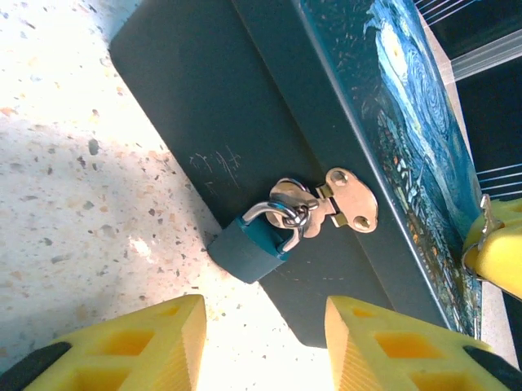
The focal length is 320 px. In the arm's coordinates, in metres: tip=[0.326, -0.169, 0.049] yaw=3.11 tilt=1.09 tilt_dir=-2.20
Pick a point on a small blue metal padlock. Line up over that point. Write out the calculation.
Small blue metal padlock: at (249, 252)
Going straight down, the gripper lands at: (189, 310)
Gap right in the picture ≈ 0.008 m
Gap up in the picture ≈ 0.020 m
Picture right, in the arm's axes = (cos(yaw), sin(yaw)) = (cos(3.11), sin(3.11)) = (-1.000, 0.032)
Picture up, in the arm's axes = (-sin(yaw), cos(yaw)) = (-0.032, -1.000)
Move = gap right × picture right + gap up × picture up = 0.008 × (-1.000, 0.032) + 0.020 × (-0.032, -1.000) = (-0.009, -0.020) m
New position = tip + move = (0.326, -0.169) + (-0.009, -0.020) = (0.317, -0.189) m
Distance to move = √((-0.009)² + (-0.020)²) = 0.022 m
Lined up before moving (within 0.02 m)? 0.022 ≥ 0.02, so no
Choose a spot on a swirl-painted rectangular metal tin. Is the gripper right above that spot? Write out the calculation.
Swirl-painted rectangular metal tin: at (188, 82)
Going straight down, the gripper lands at: (189, 310)
Gap right in the picture ≈ -0.029 m
Gap up in the picture ≈ 0.070 m
Picture right, in the arm's axes = (cos(yaw), sin(yaw)) = (cos(3.11), sin(3.11)) = (-1.000, 0.032)
Picture up, in the arm's axes = (-sin(yaw), cos(yaw)) = (-0.032, -1.000)
Move = gap right × picture right + gap up × picture up = -0.029 × (-1.000, 0.032) + 0.070 × (-0.032, -1.000) = (0.027, -0.071) m
New position = tip + move = (0.326, -0.169) + (0.027, -0.071) = (0.353, -0.240) m
Distance to move = √(0.027² + (-0.071)²) = 0.076 m
Lined up (within 0.02 m)? 0.076 ≥ 0.02, so no
